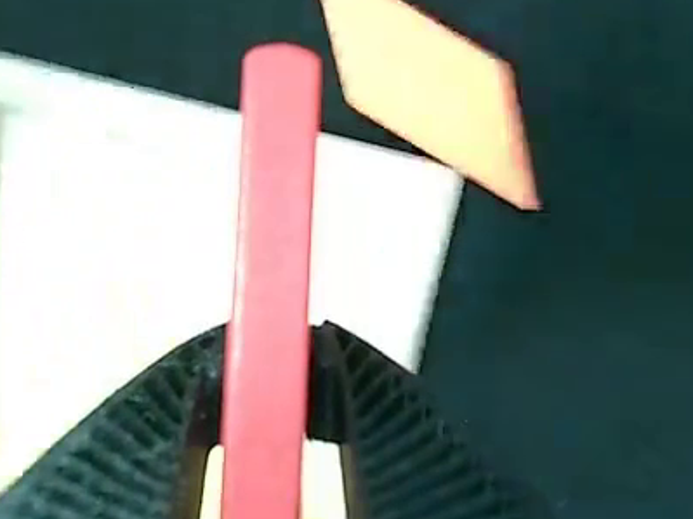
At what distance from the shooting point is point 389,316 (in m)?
0.200

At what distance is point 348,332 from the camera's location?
12.7 centimetres

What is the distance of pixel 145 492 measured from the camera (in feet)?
0.304

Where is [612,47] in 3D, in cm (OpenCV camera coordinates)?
(6.1, -4.9, 18.3)

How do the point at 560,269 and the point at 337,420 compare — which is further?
the point at 560,269

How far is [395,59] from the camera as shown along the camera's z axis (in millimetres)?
182

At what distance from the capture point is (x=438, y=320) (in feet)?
0.663

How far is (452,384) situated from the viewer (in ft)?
0.679

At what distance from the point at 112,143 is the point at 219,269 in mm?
40

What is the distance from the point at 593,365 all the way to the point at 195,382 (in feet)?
0.413

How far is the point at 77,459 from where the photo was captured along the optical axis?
9.7 centimetres

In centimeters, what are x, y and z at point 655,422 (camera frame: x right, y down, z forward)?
(8.0, 4.2, 20.9)

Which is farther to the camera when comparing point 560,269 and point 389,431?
point 560,269

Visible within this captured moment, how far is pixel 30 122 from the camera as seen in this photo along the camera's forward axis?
0.184 meters

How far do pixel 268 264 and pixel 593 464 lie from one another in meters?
0.143

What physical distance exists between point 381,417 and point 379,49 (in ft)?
0.335

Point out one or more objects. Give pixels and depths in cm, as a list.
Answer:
- orange parallelogram [431, 80]: 18.3 cm
- square wooden tray [87, 236]: 19.5 cm
